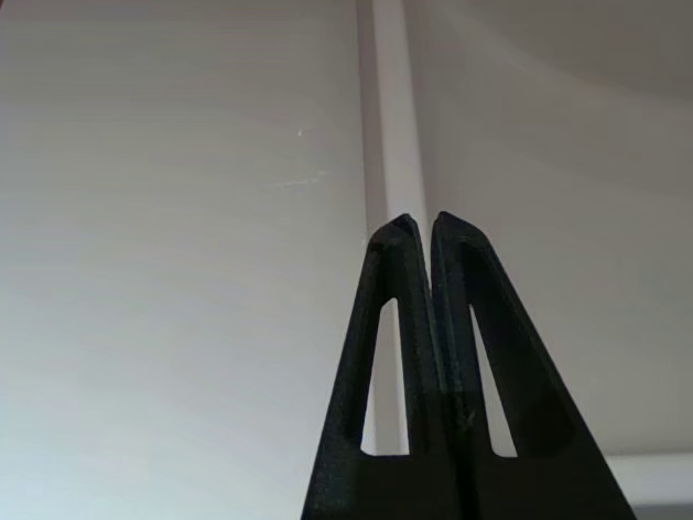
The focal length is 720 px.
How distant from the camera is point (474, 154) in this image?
1.329 ft

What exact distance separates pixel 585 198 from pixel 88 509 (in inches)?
12.64

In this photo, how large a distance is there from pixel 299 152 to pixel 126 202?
3.48 inches

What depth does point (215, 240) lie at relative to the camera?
1.065 feet

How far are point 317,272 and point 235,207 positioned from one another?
5.4 cm

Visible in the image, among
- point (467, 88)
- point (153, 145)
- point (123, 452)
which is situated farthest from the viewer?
point (467, 88)

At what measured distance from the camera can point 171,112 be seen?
1.226ft

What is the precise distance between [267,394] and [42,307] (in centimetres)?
10.2

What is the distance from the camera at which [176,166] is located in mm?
350

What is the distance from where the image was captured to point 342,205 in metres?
0.34

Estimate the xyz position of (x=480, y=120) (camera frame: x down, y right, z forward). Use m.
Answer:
(-0.083, 0.080, 0.423)

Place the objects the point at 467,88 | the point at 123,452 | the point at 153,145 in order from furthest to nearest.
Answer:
1. the point at 467,88
2. the point at 153,145
3. the point at 123,452

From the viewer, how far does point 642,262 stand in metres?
0.41

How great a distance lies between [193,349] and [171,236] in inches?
2.41

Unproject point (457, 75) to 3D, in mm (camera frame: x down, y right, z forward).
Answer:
(-111, 67, 429)

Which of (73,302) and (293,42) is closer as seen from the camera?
(73,302)

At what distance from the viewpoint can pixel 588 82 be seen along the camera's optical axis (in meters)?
0.47

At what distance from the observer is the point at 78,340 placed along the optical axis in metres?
0.29

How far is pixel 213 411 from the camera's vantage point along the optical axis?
0.893ft

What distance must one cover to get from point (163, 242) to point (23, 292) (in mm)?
61

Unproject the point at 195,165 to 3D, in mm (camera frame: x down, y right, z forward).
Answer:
(-46, -74, 352)

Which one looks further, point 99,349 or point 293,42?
point 293,42

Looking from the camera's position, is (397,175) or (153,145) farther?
(153,145)
